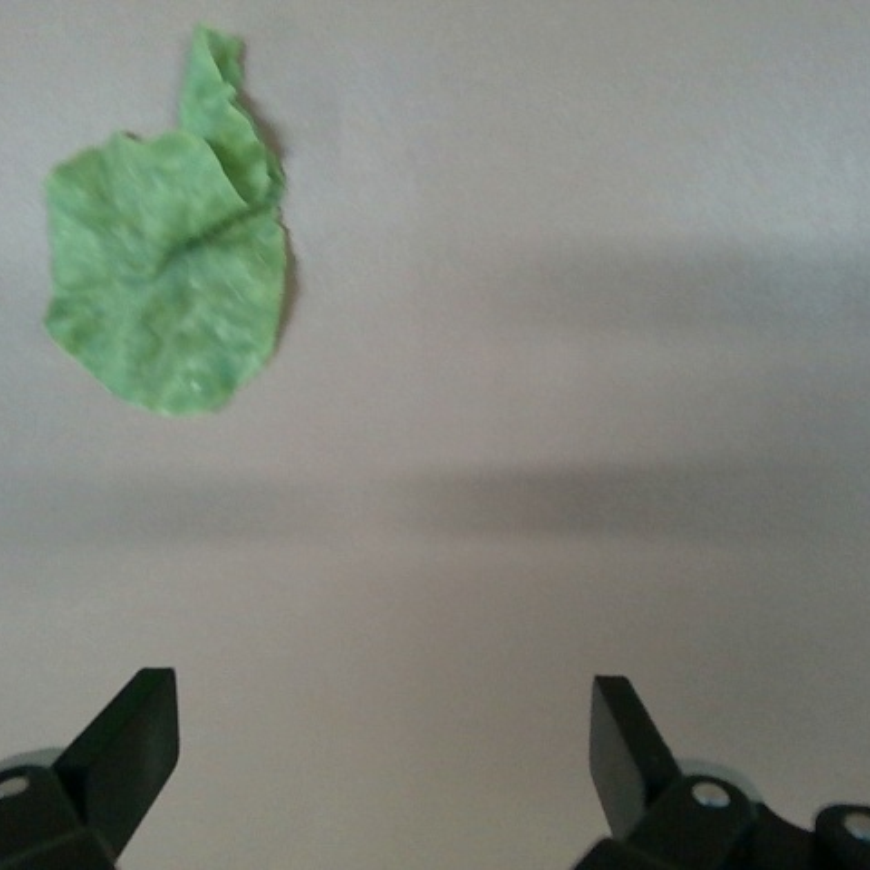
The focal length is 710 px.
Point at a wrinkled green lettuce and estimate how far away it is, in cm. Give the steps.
Location: (167, 243)
Opposite edges: (49, 221), (278, 221)
Apparent size = 278 − 49 = 229 px
True size ≈ 9.2 cm
Depth = focal length × true size ÷ apparent size = 710 × 9.2 ÷ 229 = 28.5 cm
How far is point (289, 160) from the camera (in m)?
0.280
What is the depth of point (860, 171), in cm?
27.3
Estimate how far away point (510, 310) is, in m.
0.293
